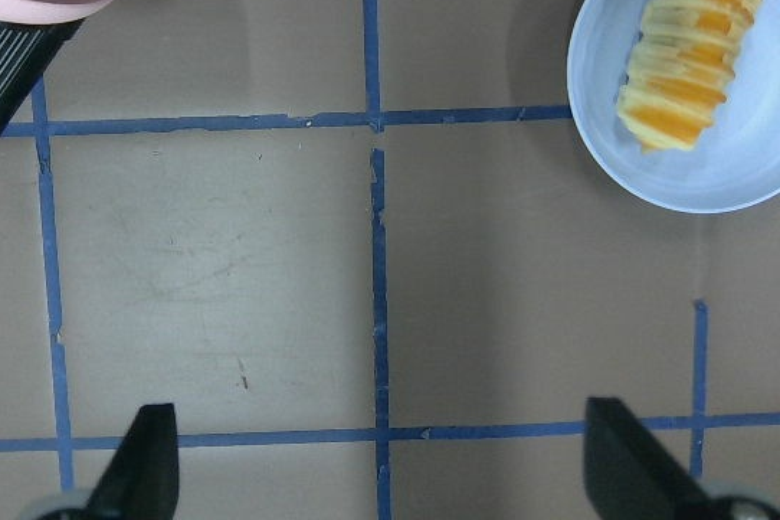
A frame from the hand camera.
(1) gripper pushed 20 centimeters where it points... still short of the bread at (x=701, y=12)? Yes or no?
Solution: Yes.
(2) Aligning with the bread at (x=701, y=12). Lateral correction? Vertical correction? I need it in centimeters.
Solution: Move 22.8 centimeters right and 13.2 centimeters up.
